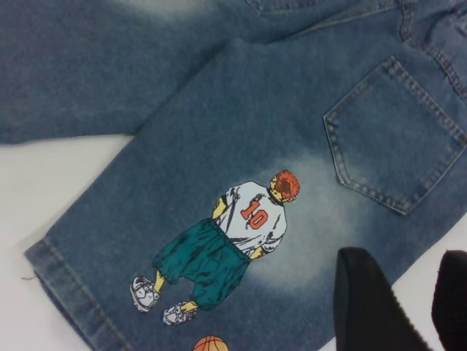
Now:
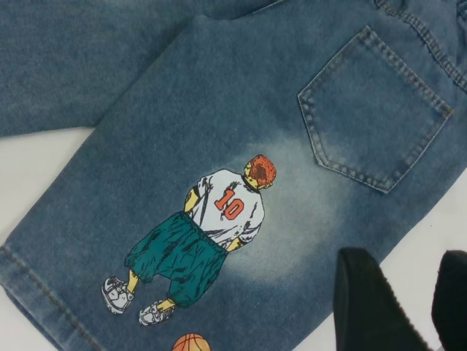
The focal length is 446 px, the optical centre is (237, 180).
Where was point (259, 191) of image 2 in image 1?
[283, 204]
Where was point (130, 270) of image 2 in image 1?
[158, 271]
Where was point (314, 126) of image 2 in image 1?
[338, 147]
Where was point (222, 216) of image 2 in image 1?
[247, 225]
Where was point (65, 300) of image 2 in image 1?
[95, 295]
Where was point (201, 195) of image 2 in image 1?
[229, 204]
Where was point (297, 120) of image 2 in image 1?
[321, 139]
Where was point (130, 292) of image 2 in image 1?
[157, 291]
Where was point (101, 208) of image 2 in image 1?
[135, 210]
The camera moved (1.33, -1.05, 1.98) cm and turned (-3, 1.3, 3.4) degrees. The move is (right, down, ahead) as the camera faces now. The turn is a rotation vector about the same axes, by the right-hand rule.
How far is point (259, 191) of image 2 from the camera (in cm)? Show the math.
In image 1: (283, 204)
Lens distortion: small
Without the rotation = (283, 204) rotated by (3, -1.3, -3.4) degrees = (273, 178)
Disparity in x = 273 - 259 = 14 px
Pixels from centre = 273 - 237 = 36 px
Depth = (focal length * move right - pixels from centre * move ahead) / disparity = (446 * 1.33 - 36 * 1.98) / 14 = (593.18 - 71.28) / 14 = 521.9 / 14 = 37.3 cm
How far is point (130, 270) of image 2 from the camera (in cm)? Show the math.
In image 1: (158, 271)
Lens distortion: small
Without the rotation = (158, 271) rotated by (3, -1.3, -3.4) degrees = (153, 252)
Disparity in x = 153 - 130 = 23 px
Pixels from centre = 153 - 237 = -84 px
Depth = (focal length * move right - pixels from centre * move ahead) / disparity = (446 * 1.33 - (-84) * 1.98) / 23 = (593.18 - (-166.32)) / 23 = 759.5 / 23 = 33.0 cm
